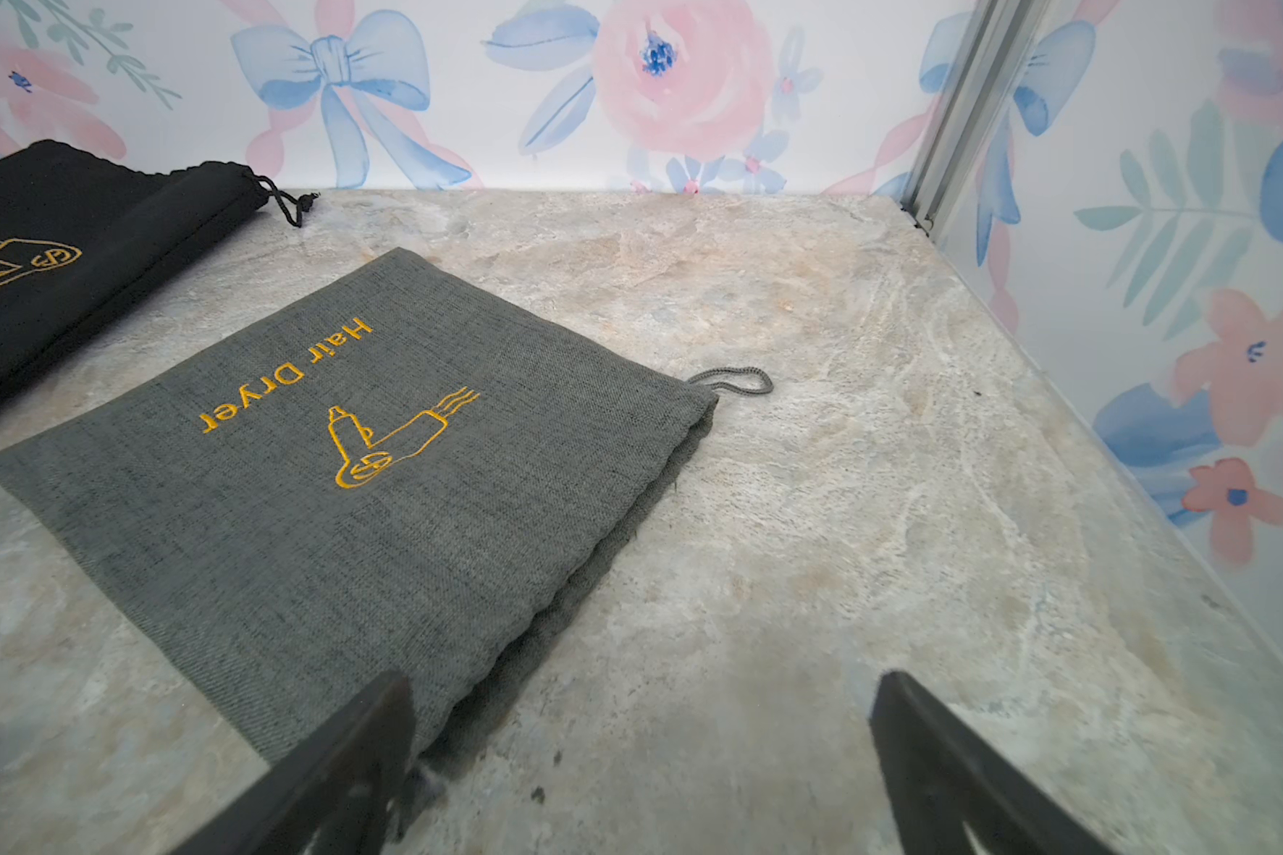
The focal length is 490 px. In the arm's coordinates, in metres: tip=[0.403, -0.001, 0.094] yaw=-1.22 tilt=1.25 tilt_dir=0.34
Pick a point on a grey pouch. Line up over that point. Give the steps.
Grey pouch: pixel (345, 469)
Going straight down, the gripper lands at: (642, 795)
Error right in the image ≈ -0.140 m
Error up in the image ≈ 0.114 m
Image right, in the arm's axes = (cos(yaw), sin(yaw)) = (cos(-1.22), sin(-1.22)) = (0.344, -0.939)
Image up, in the arm's axes = (-sin(yaw), cos(yaw)) = (0.939, 0.344)
Move = error right × image right + error up × image up = -0.140 × (0.344, -0.939) + 0.114 × (0.939, 0.344) = (0.059, 0.171) m
New position = tip + move = (0.403, -0.001) + (0.059, 0.171) = (0.462, 0.170) m
Length of the move = √(0.059² + 0.171²) = 0.181 m
Lined up before the move (within 0.02 m)? 0.181 ≥ 0.02, so no
